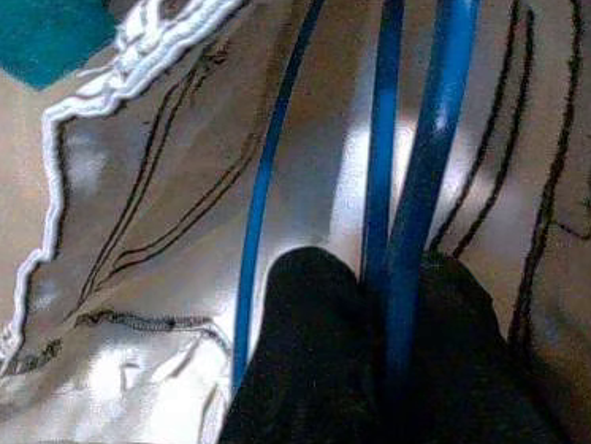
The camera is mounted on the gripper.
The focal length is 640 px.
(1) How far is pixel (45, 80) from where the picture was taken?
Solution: 1050 mm
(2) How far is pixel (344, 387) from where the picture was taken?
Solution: 63 mm
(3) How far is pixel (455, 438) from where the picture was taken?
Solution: 60 mm
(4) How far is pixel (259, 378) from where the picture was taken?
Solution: 65 mm
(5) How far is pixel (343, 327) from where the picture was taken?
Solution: 70 mm
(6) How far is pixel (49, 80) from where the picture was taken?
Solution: 1053 mm
